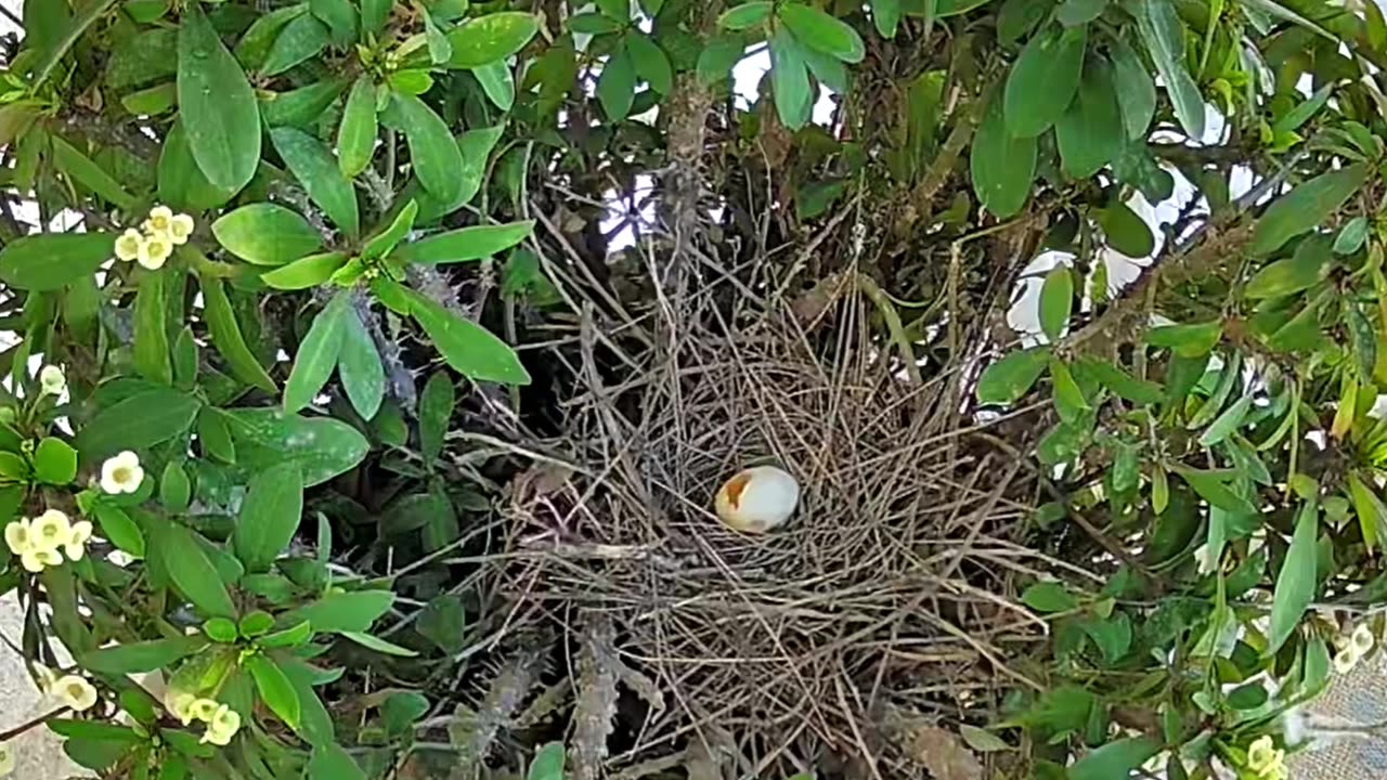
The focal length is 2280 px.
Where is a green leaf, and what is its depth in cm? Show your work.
Location: (1294, 581)
Edge pixels: (1273, 654), (1313, 502)
Apparent span = √((1313 − 1273)² + (654 − 502)²) = 157 px
True span ≈ 4.6 cm
Distance from the camera = focal length × true span / apparent span = 2280 × 4.6 / 157 = 66.8 cm
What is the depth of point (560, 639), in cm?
80.8
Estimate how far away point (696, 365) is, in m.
0.819
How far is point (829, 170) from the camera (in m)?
0.809
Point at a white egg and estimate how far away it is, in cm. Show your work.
Location: (757, 498)
Edge pixels: (717, 509), (798, 488)
Apparent span = √((798 − 717)² + (509 − 488)²) = 84 px
True span ≈ 2.9 cm
Distance from the camera = focal length × true span / apparent span = 2280 × 2.9 / 84 = 78.7 cm
